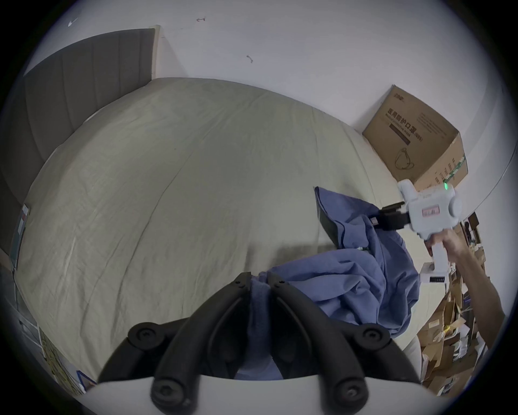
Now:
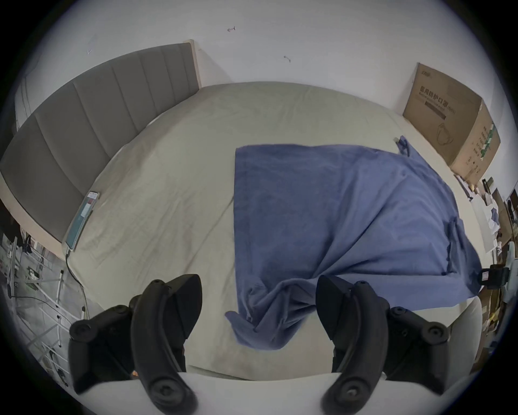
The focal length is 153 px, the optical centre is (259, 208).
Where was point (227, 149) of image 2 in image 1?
[128, 174]
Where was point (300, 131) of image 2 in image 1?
[221, 150]
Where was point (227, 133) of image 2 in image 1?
[138, 150]
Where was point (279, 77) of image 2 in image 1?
[236, 78]
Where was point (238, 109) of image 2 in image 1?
[167, 114]
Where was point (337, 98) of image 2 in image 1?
[291, 109]
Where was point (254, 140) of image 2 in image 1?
[160, 163]
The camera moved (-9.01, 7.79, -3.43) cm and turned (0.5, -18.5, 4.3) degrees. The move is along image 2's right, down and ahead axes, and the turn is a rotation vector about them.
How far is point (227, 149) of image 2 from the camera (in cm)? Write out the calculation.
Match in image 1: (128, 174)
Lens distortion: too large to triangulate
Depth ≈ 29.7 cm
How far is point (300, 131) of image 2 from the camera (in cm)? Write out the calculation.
Match in image 1: (221, 150)
Lens distortion: too large to triangulate
Depth ≈ 33.8 cm
